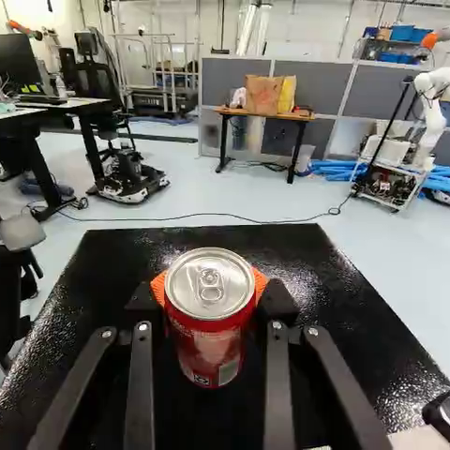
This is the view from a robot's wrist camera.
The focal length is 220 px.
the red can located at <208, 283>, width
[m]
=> 0.047 metres.
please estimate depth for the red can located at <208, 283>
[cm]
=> 13.4 centimetres.
